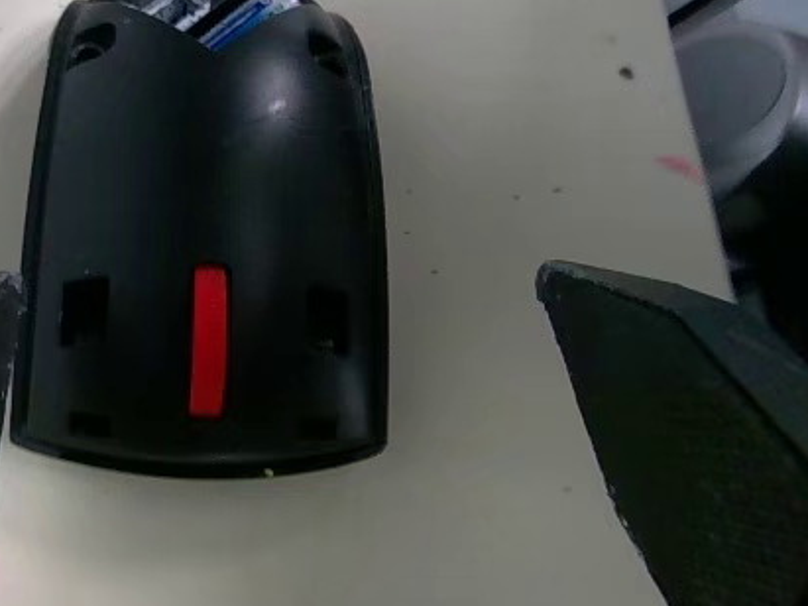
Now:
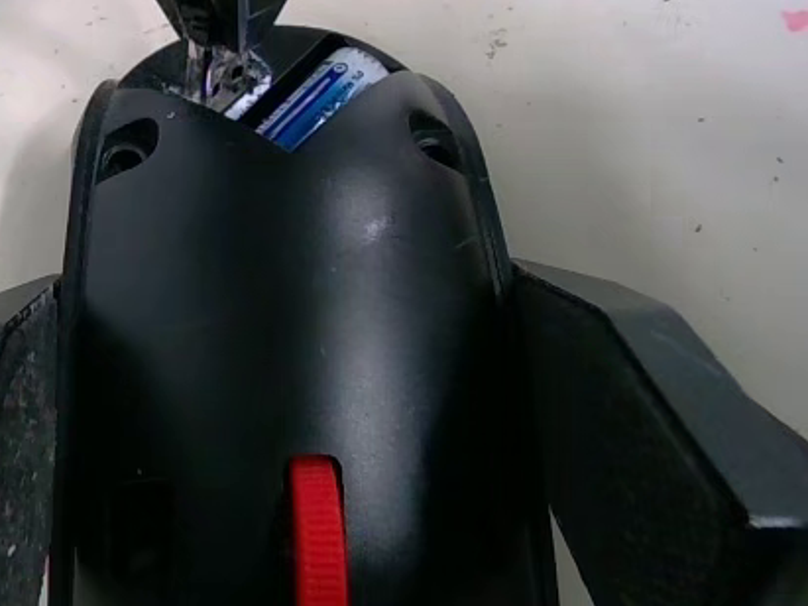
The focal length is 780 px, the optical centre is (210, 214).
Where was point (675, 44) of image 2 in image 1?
out of view
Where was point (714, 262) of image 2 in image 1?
out of view
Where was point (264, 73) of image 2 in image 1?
moved
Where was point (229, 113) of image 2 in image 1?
moved
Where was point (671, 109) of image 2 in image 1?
out of view
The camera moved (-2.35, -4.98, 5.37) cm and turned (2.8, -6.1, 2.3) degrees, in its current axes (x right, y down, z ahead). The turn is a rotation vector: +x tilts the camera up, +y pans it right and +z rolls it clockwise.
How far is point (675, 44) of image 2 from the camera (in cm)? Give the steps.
Match in image 1: out of view, so can't triangulate
Estimated depth ≈ 14.1 cm
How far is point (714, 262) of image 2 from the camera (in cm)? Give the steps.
Match in image 1: out of view, so can't triangulate
Estimated depth ≈ 11.7 cm
